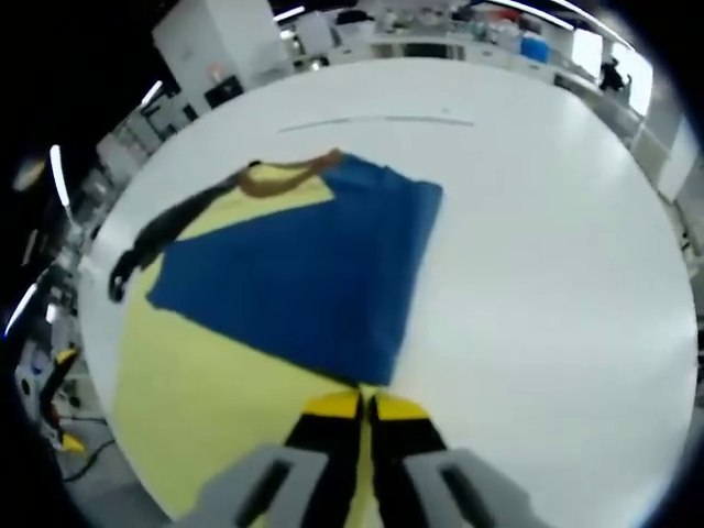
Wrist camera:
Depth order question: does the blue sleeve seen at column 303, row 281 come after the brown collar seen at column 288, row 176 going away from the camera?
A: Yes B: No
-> B: No
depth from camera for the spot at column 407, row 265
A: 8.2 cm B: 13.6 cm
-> B: 13.6 cm
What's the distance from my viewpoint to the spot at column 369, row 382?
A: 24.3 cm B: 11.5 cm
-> B: 11.5 cm
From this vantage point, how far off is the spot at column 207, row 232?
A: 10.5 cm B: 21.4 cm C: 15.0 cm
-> B: 21.4 cm
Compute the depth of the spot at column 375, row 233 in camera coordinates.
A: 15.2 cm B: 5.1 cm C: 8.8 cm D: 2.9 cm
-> A: 15.2 cm
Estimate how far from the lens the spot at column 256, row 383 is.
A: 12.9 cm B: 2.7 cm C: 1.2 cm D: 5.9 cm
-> A: 12.9 cm
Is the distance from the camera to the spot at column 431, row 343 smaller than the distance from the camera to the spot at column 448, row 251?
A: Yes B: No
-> A: Yes
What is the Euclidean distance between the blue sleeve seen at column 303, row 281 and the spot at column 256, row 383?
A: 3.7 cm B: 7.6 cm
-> B: 7.6 cm
